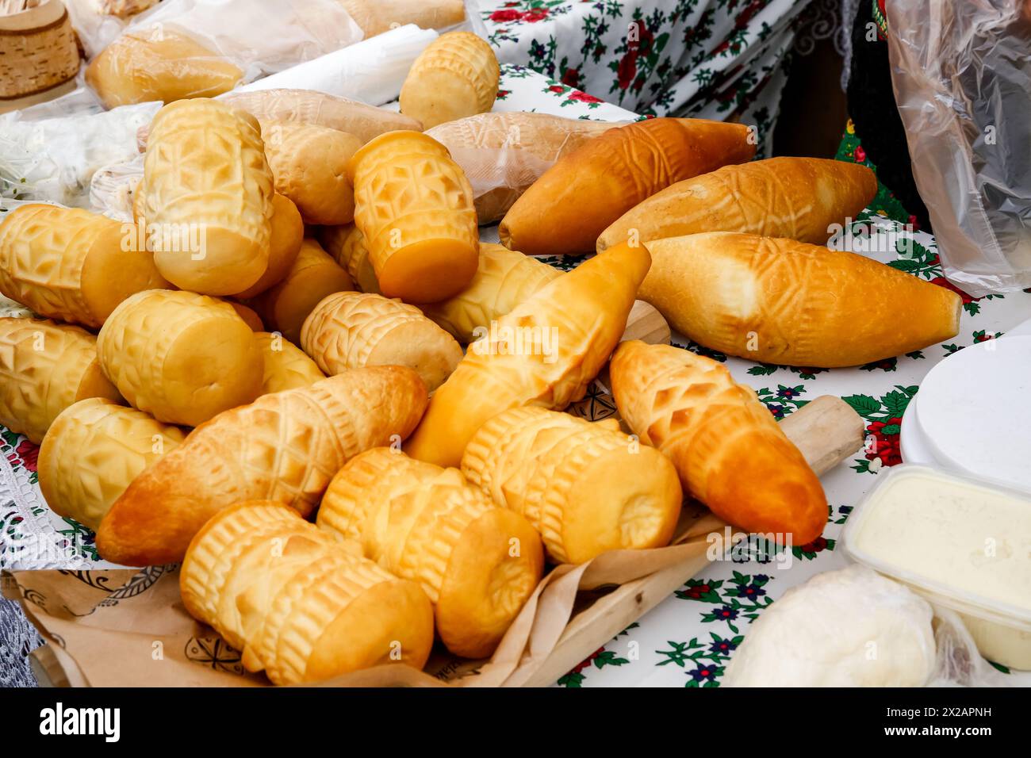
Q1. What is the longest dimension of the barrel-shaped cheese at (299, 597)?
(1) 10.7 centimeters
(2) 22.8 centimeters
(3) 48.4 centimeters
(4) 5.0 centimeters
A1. 1

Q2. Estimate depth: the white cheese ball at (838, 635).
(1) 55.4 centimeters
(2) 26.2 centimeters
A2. 1

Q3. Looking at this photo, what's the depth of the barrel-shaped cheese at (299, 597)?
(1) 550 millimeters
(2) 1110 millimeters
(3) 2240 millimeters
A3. 1

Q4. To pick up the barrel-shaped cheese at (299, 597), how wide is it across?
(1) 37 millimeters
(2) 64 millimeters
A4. 2

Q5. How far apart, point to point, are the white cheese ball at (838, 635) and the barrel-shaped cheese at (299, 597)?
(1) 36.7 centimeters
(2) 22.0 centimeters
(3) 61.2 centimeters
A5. 2

